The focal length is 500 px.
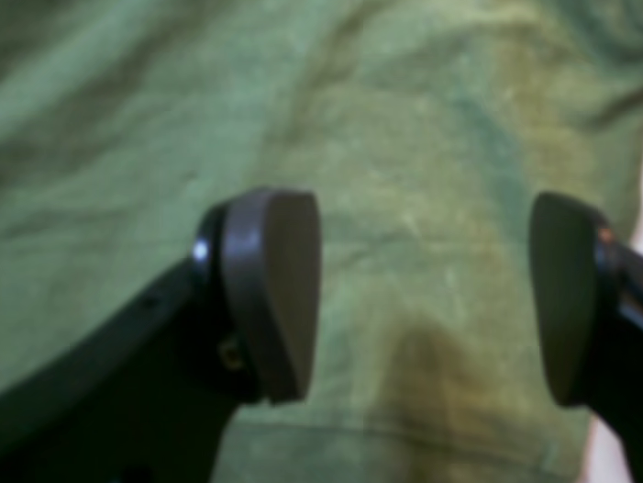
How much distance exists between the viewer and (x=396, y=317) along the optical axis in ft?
0.516

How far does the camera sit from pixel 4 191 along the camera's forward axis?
17.1 cm

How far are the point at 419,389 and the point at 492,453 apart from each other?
31 millimetres

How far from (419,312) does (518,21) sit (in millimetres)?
107

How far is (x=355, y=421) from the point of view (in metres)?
0.154

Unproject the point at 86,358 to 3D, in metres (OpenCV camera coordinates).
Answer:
(-0.029, 0.015, 0.071)

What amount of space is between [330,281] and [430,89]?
0.072 meters

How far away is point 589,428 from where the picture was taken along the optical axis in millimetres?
149

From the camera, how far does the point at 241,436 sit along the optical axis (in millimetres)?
156

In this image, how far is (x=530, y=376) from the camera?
0.501 ft

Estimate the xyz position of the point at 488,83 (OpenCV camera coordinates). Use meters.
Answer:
(0.056, -0.053, 0.164)

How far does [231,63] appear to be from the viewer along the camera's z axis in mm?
174

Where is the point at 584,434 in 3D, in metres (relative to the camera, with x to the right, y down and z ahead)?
(0.086, 0.064, 0.149)

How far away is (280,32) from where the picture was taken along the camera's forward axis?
0.174m

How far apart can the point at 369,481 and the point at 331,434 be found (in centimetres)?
1.9

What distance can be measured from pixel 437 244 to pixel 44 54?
134 mm

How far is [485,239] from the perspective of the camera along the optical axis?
159 millimetres

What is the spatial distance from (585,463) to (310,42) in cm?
16.5
